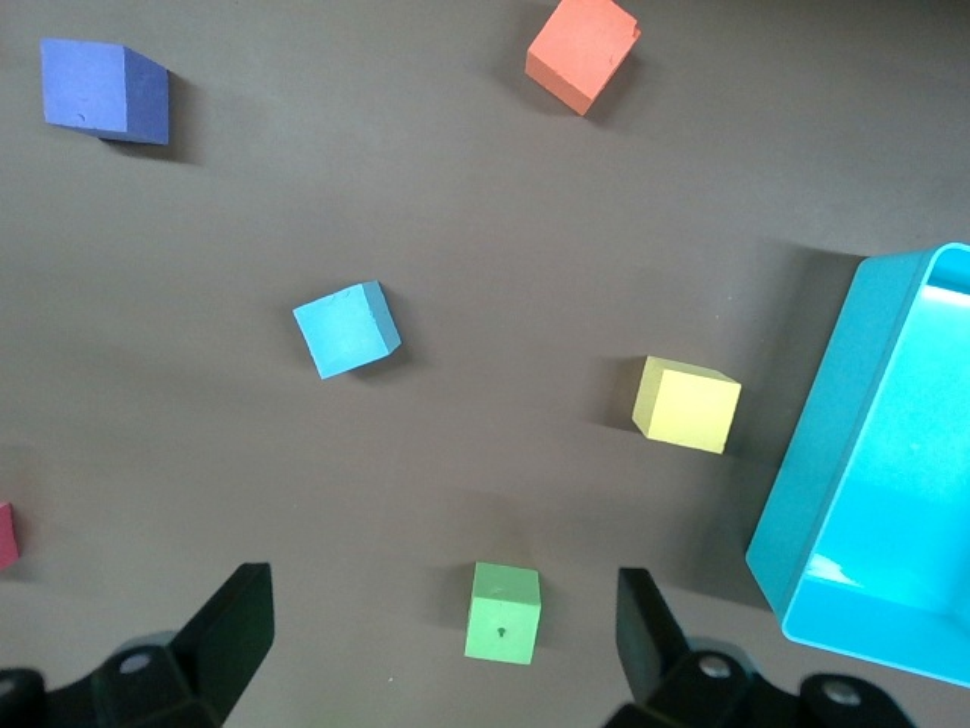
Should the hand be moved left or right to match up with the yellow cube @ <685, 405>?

right

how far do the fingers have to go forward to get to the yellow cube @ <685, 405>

approximately 29.9cm

